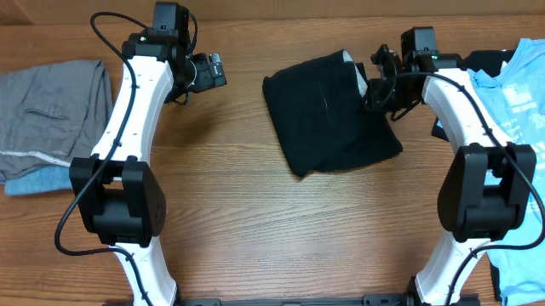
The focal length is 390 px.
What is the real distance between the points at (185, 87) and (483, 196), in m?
0.540
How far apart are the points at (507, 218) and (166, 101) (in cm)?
62.9
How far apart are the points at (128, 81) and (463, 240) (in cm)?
51.4
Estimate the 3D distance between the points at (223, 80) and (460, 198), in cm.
48.4
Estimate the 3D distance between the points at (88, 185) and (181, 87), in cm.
32.2
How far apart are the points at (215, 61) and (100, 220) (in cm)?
40.1
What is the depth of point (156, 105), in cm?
55.3
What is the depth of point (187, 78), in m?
0.716
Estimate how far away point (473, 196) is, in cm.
49.4
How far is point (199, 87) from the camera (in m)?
0.763
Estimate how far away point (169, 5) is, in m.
0.645
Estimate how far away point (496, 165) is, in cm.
51.8
